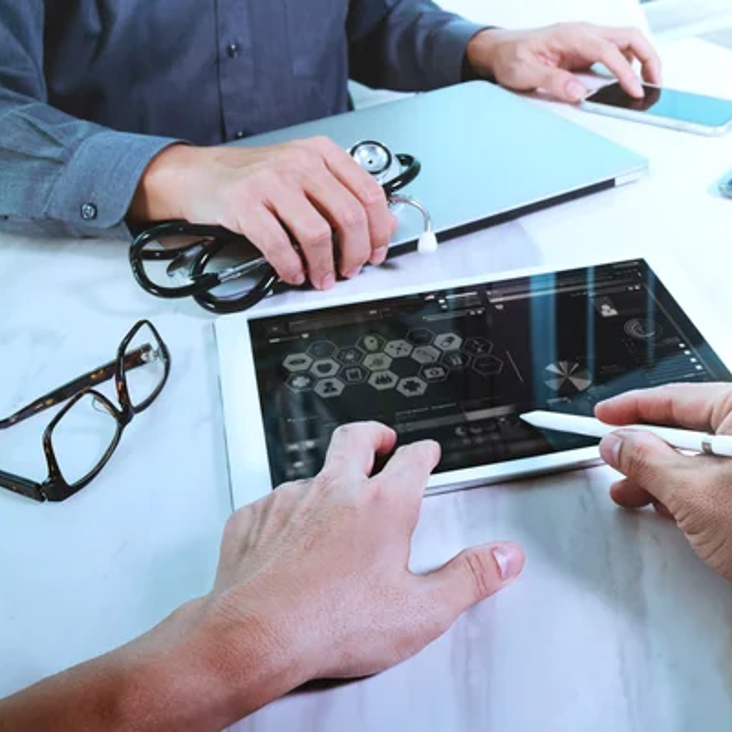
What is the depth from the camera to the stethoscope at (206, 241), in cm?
81.4
